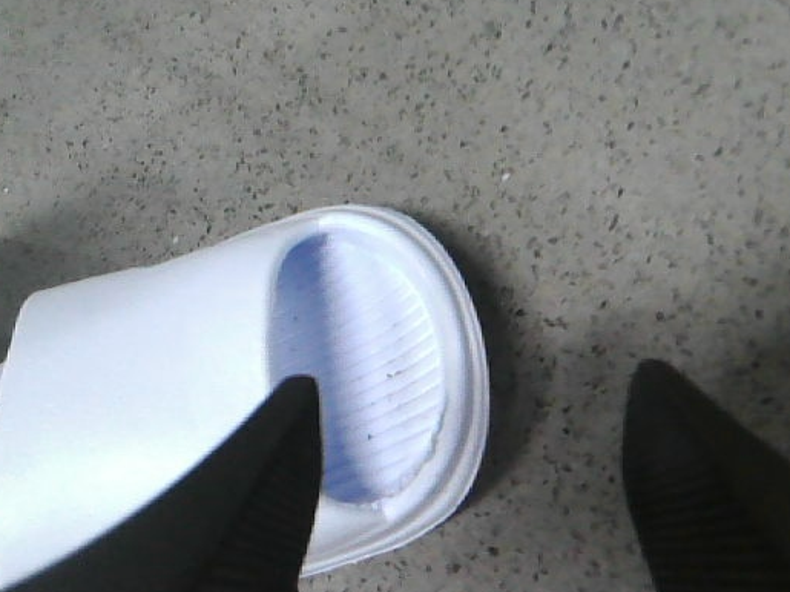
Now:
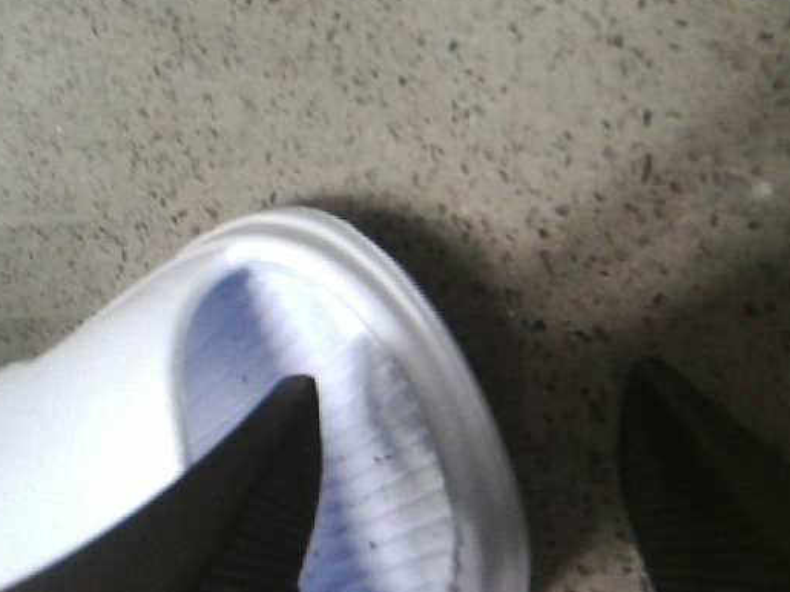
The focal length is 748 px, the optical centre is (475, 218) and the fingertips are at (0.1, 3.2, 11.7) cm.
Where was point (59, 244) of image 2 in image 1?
[152, 213]
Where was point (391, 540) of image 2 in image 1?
[386, 430]
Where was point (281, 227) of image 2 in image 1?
[363, 211]
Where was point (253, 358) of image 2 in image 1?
[313, 299]
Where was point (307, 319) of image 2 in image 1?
[361, 278]
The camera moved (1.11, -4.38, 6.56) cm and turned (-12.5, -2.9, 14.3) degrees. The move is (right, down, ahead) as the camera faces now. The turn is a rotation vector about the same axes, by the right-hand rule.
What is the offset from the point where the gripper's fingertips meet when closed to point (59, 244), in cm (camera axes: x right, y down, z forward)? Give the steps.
In image 1: (152, 213)
Lens distortion: small
Without the rotation = (152, 213) rotated by (12.5, 2.9, -14.3) degrees = (180, 126)
Disparity in x = 180 - 59 = 121 px
Pixels from centre = 180 - 475 = -295 px
Depth = (focal length · move right - pixels from centre · move ahead) / disparity = (748 · 1.11 - (-295) · 6.56) / 121 = (830.28 - (-1935.2)) / 121 = 2765.48 / 121 = 22.9 cm
Right of the camera = (x - centre x) · depth / focal length = (59 - 475) · 22.9 / 748 = -12.7 cm
Down from the camera = (y - centre y) · depth / focal length = (244 - 218) · 22.9 / 748 = 0.8 cm
From the fingertips = (right, down, depth) - fingertips = (-12.7, 0.8, 22.9) - (0.1, 3.2, 11.7) = (-12.8, -2.4, 11.2) cm
If I closed now, would that point be between the fingertips? no
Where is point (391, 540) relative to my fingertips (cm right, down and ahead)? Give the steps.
In image 1: (386, 430)
Lens distortion: small
Without the rotation = (386, 430) rotated by (12.5, 2.9, -14.3) degrees = (460, 273)
Disparity in y = 273 - 540 = -267 px
Pixels from centre = 273 - 218 = 55 px
Depth = (focal length · move down - pixels from centre · move ahead) / disparity = (748 · (-4.38) - 55 · 6.56) / (-267) = (-3276.24 - 360.8) / (-267) = -3637.04 / (-267) = 13.6 cm
Right of the camera = (x - centre x) · depth / focal length = (391 - 475) · 13.6 / 748 = -1.5 cm
Down from the camera = (y - centre y) · depth / focal length = (540 - 218) · 13.6 / 748 = 5.9 cm
From the fingertips = (right, down, depth) - fingertips = (-1.5, 5.9, 13.6) - (0.1, 3.2, 11.7) = (-1.6, 2.7, 1.9) cm
If I closed now, would that point be between the fingertips? no
